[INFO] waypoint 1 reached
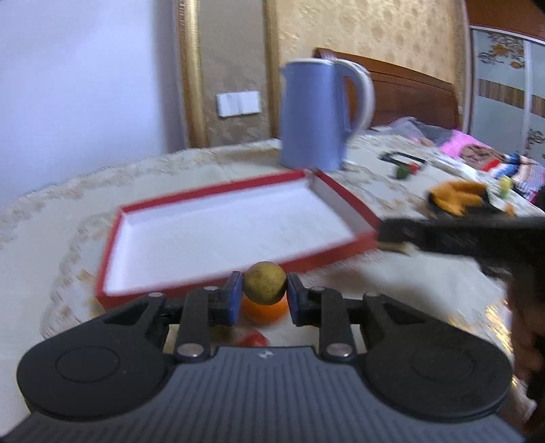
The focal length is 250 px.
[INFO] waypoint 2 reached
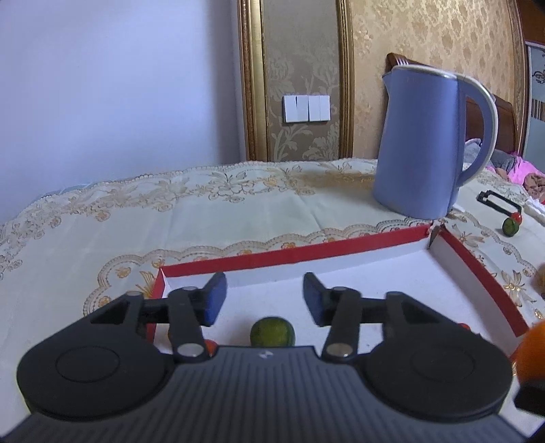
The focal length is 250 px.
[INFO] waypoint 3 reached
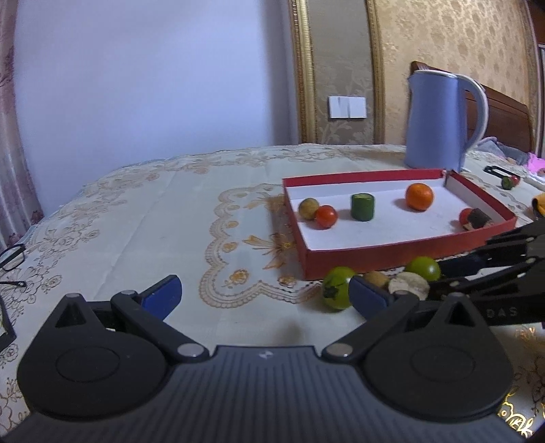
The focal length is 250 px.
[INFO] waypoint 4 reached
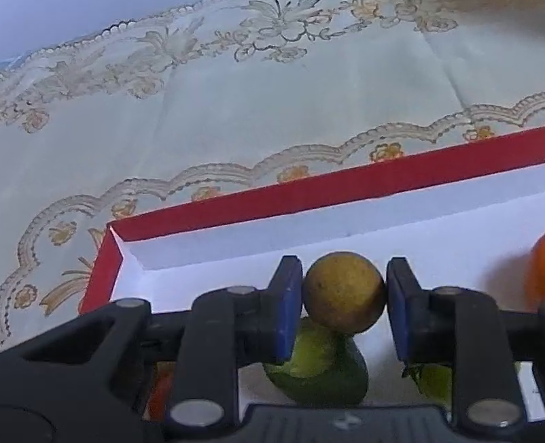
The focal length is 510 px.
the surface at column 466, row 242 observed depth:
0.208m
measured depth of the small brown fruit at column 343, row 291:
0.140m
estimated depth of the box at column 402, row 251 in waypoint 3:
0.211m
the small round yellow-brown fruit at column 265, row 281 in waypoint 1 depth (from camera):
0.132m
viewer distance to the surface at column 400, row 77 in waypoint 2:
0.293m
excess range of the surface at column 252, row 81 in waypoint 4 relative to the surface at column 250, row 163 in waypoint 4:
0.065m
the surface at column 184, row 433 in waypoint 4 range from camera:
0.063m
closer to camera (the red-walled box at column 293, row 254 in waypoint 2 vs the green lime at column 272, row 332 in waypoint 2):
the green lime
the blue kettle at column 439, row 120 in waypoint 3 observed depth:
0.410m
